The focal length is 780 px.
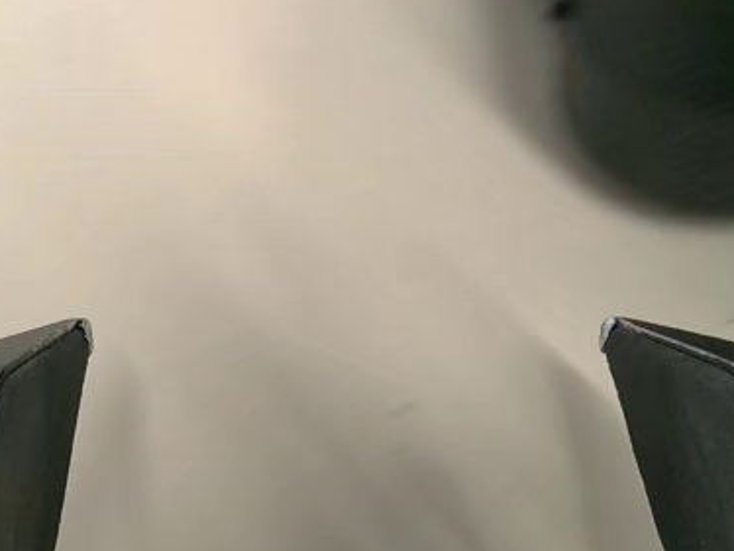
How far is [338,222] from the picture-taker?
14.7 cm

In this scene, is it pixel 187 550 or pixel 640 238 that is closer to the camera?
pixel 187 550

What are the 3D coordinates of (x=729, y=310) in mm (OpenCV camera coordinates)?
(59, 6, 132)

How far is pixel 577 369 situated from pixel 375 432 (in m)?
0.03

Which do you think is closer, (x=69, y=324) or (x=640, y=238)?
(x=69, y=324)

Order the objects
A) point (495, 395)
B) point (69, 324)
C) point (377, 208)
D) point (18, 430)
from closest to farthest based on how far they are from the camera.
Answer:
point (18, 430) → point (69, 324) → point (495, 395) → point (377, 208)

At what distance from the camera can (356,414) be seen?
0.410 feet

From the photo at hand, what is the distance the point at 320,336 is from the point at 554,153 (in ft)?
0.19

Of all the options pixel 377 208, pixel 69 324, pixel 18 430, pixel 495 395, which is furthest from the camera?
pixel 377 208

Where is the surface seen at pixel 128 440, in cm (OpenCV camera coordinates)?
(-3.9, 2.7, 12.2)

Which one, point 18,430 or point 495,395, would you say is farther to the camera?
point 495,395

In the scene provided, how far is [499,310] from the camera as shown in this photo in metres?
0.14

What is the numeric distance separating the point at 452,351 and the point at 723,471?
56 millimetres

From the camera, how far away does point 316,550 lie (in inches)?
4.41

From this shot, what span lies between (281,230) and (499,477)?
6.1 centimetres

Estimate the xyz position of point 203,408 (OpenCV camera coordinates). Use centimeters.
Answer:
(-2.7, 2.2, 12.5)

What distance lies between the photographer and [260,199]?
0.498 ft

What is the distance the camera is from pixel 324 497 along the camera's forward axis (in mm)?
117

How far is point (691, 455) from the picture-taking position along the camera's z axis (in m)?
0.09

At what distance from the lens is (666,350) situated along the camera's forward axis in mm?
91

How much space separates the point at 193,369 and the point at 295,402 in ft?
0.06

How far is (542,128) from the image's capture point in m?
0.16

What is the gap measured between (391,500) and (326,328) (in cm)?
3.3
